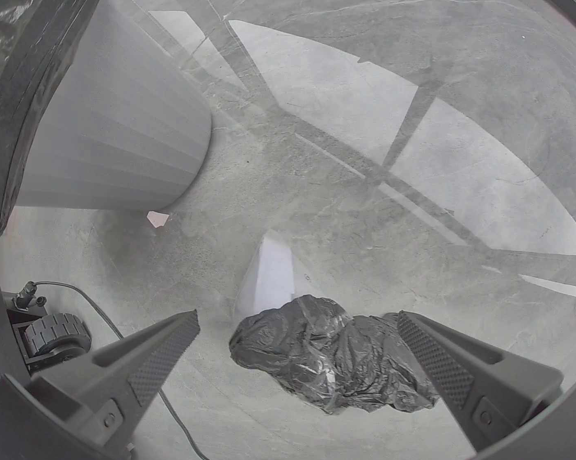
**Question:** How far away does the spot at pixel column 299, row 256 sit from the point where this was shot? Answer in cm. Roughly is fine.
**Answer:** roughly 21 cm

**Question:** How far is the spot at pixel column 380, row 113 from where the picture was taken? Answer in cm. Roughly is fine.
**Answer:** roughly 18 cm

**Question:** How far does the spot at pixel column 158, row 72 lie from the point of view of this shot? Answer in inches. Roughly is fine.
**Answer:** roughly 5 in

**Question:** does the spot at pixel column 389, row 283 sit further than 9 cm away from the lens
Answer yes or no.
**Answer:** yes

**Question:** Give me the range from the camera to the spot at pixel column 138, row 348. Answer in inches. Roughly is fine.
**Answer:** roughly 2 in

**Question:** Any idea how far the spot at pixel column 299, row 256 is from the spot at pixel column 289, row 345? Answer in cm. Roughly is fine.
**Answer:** roughly 9 cm

